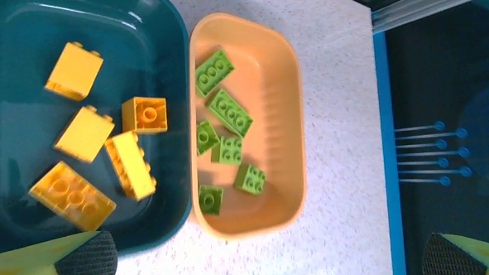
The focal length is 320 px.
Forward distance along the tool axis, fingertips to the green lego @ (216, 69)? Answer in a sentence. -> In the gripper's forward direction, the gap from the tips to the green lego @ (216, 69) measures 323 millimeters.
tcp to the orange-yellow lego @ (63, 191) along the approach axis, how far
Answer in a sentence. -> In the gripper's forward direction, the gap from the tips to the orange-yellow lego @ (63, 191) measures 152 millimeters.
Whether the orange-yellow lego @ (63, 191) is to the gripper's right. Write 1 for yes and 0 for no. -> 0
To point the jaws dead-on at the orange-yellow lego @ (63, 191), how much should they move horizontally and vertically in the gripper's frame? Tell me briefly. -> Go 179 millimeters left and 100 millimeters down.
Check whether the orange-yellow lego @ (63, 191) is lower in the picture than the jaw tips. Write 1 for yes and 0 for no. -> 0.
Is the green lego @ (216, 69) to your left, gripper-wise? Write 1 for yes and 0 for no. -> 1
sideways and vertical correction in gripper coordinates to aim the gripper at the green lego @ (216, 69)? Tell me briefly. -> Go 67 millimeters left and 40 millimeters down.
